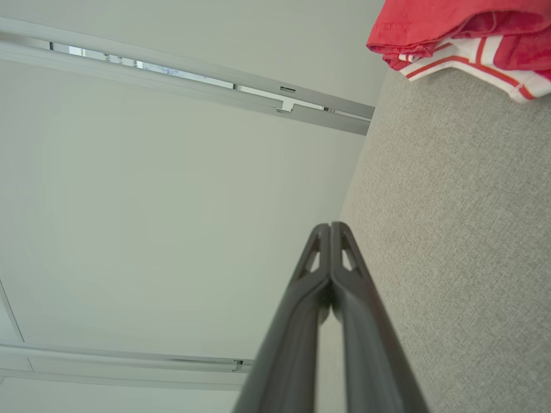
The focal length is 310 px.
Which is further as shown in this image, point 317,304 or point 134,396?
point 134,396

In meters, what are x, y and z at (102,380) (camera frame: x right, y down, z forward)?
(-0.664, 0.675, 1.256)

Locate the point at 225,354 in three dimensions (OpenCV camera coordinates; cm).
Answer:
(-19.0, 56.5, 120.1)

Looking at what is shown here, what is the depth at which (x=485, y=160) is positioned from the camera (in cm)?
18.3

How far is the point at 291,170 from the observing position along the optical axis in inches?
32.27

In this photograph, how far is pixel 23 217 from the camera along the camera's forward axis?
90.8 centimetres

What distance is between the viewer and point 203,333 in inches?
45.01

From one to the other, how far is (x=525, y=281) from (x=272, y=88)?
66.9 centimetres

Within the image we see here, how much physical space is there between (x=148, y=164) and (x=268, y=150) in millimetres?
303

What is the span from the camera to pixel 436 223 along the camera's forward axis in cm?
22.3

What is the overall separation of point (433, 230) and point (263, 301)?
90.8cm

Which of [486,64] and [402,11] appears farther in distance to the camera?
[402,11]

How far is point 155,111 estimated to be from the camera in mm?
755

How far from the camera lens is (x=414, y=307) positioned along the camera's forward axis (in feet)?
0.778

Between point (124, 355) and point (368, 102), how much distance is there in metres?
1.233

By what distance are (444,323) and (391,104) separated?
0.262 m

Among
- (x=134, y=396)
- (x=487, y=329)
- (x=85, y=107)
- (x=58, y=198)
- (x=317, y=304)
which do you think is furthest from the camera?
(x=134, y=396)

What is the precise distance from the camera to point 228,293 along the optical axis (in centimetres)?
104.7

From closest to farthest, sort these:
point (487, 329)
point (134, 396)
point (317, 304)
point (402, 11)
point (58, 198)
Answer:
point (317, 304)
point (487, 329)
point (402, 11)
point (58, 198)
point (134, 396)

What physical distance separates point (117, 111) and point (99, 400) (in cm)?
104.1

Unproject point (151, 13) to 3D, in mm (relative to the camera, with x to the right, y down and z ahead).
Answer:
(-251, -394, 653)

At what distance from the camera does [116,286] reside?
40.61 inches
